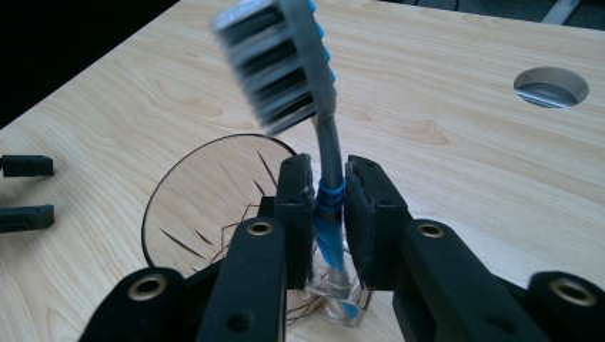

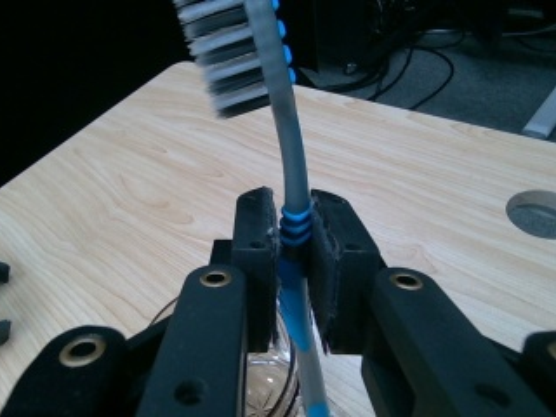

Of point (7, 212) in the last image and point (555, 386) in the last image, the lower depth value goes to point (555, 386) in the last image.
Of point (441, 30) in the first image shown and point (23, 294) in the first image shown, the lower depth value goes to point (23, 294) in the first image shown.
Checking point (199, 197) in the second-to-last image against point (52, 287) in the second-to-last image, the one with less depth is point (199, 197) in the second-to-last image.
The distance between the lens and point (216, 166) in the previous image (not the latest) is one hundred sixty-five millimetres.
